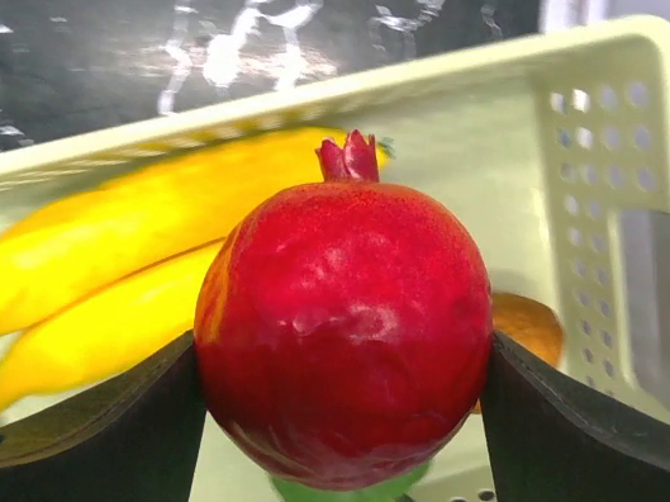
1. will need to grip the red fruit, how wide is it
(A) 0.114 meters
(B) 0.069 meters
B
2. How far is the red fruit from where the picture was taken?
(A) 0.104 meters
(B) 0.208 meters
A
